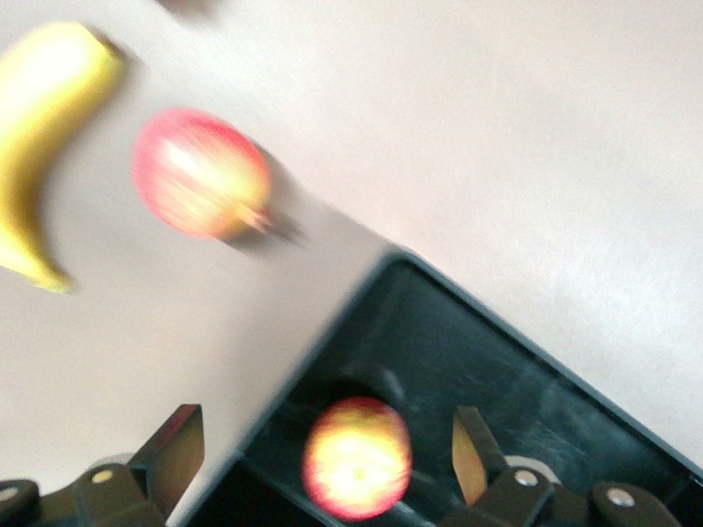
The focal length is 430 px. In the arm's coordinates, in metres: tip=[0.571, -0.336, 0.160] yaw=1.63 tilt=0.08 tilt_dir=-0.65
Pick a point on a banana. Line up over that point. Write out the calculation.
Banana: pixel (62, 70)
Where the gripper would land: (352, 317)
Gap right in the image: about -0.187 m
Gap up in the image: about 0.176 m
Image right, in the arm's axes = (cos(yaw), sin(yaw)) = (cos(1.63), sin(1.63)) = (-0.059, 0.998)
Image up, in the arm's axes = (-sin(yaw), cos(yaw)) = (-0.998, -0.059)
Move = gap right * image right + gap up * image up = -0.187 * (-0.059, 0.998) + 0.176 * (-0.998, -0.059) = (-0.165, -0.197) m
Goal = tip + move = (0.571, -0.336) + (-0.165, -0.197) = (0.406, -0.533) m
Distance to move = sqrt((-0.165)^2 + (-0.197)^2) = 0.257 m
Already lined up (within 0.02 m)? 0.257 >= 0.02, so no
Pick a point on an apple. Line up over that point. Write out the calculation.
Apple: pixel (357, 456)
Where the gripper would land: (352, 317)
Gap right in the image: about 0.006 m
Gap up in the image: about -0.074 m
Image right, in the arm's axes = (cos(yaw), sin(yaw)) = (cos(1.63), sin(1.63)) = (-0.059, 0.998)
Image up, in the arm's axes = (-sin(yaw), cos(yaw)) = (-0.998, -0.059)
Move = gap right * image right + gap up * image up = 0.006 * (-0.059, 0.998) + (-0.074) * (-0.998, -0.059) = (0.073, 0.010) m
Goal = tip + move = (0.571, -0.336) + (0.073, 0.010) = (0.644, -0.326) m
Distance to move = sqrt(0.073^2 + 0.010^2) = 0.074 m
Already lined up (within 0.02 m)? 0.074 >= 0.02, so no
